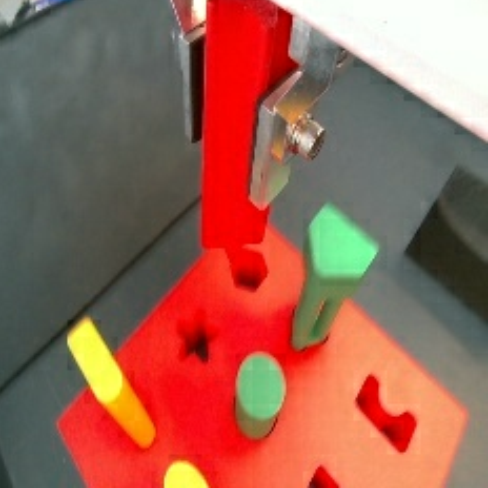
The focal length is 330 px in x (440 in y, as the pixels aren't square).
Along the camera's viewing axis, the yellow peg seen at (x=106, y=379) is 18 centimeters out.
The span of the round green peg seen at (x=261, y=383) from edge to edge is 3 centimeters.
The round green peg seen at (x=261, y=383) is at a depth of 22 centimeters.
